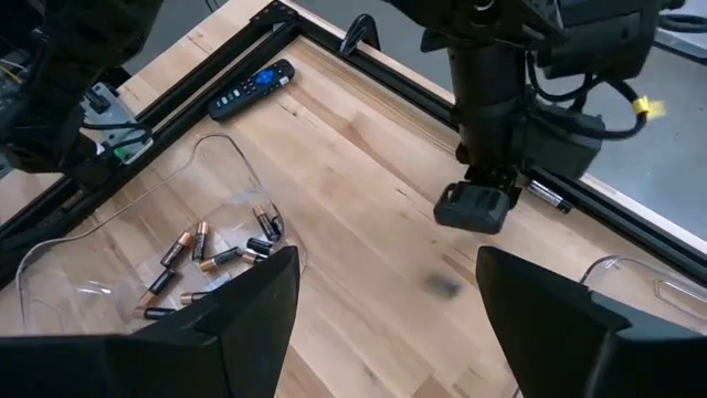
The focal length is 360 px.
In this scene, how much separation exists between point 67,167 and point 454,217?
0.479 meters

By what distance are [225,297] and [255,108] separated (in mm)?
503

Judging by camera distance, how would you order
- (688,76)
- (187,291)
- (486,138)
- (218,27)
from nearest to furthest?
1. (486,138)
2. (187,291)
3. (218,27)
4. (688,76)

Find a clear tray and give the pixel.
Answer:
[133, 253]

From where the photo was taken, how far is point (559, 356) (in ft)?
0.230

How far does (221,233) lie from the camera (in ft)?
1.498

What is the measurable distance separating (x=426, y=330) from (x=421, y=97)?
0.950ft

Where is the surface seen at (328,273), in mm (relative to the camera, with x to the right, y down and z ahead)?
(-36, 85, 410)

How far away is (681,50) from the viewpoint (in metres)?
1.400

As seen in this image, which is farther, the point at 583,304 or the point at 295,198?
the point at 295,198

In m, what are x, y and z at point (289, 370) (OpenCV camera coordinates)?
(-0.074, 0.180, 0.375)

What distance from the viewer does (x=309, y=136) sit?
49.5 cm

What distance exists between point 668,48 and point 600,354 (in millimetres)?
1916

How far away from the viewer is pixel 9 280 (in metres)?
0.480

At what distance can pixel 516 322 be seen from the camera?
3.33 inches

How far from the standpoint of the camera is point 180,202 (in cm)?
48.9

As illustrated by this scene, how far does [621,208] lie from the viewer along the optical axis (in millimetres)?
366

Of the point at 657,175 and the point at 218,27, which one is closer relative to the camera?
the point at 218,27
